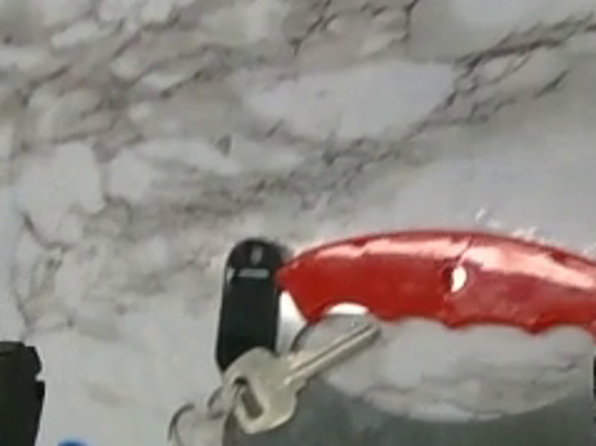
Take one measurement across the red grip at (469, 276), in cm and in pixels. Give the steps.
Physical size ≈ 2.8 cm
Opposite edges: (466, 326), (472, 234)
Size in the image = √((472 − 466)² + (326 − 234)²) = 92 px
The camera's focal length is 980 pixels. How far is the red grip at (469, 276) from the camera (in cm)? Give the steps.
Depth = focal length × physical size / size in the image = 980 × 2.8 / 92 = 29.8 cm
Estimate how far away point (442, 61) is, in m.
0.310
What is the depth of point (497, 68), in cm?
30.2
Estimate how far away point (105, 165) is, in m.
0.364
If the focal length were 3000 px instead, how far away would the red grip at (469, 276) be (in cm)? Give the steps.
Depth = focal length × physical size / size in the image = 3000 × 2.8 / 92 = 91.3 cm
